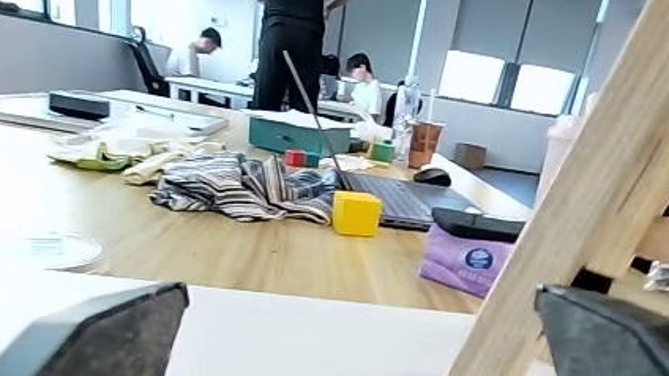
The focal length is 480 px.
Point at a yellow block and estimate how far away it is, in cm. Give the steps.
Position in the image: (357, 210)
Opposite edges: (333, 212), (378, 215)
Span in the image = √((378 − 333)² + (215 − 212)²) = 45 px
Real span ≈ 5.5 cm
Distance from the camera = focal length × real span / span in the image = 480 × 5.5 / 45 = 58.7 cm
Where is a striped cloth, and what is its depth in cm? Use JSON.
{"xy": [231, 184], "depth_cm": 55.7}
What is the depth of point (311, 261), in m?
0.468
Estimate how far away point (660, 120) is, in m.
0.122
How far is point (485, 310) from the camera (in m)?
0.153
